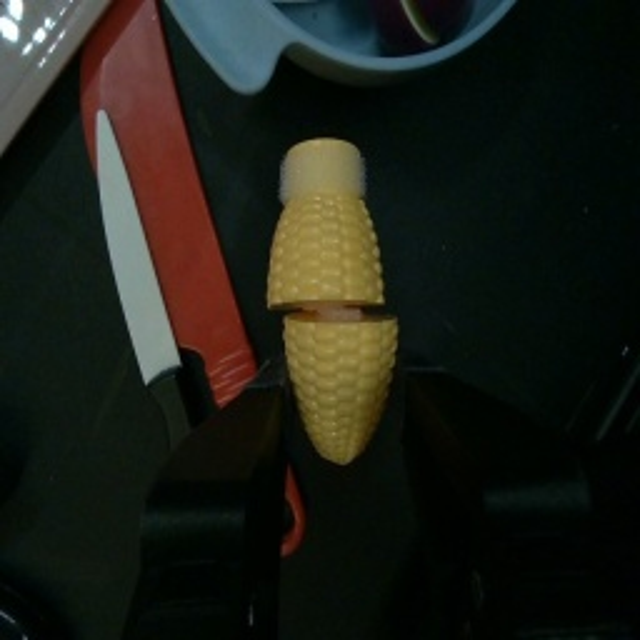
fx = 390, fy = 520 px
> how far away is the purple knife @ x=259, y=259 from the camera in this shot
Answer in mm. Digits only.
No purple knife in view.
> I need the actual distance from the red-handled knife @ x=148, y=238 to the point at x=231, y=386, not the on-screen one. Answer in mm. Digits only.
57
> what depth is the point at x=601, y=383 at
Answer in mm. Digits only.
199
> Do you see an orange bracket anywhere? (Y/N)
N.
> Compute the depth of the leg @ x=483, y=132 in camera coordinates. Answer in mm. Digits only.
Not in view.
